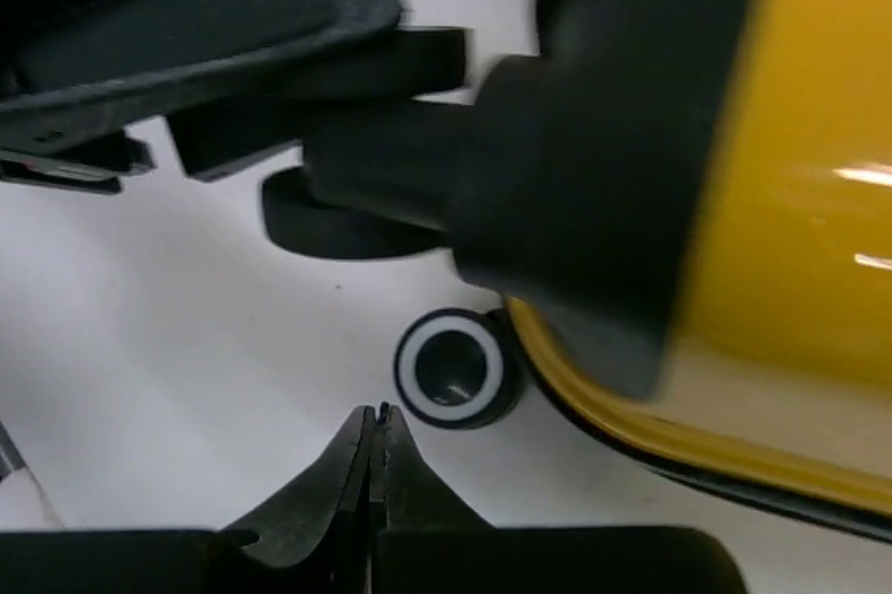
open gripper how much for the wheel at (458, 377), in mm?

Best guess: 61 millimeters.

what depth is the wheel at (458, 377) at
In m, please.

That's 0.296 meters.

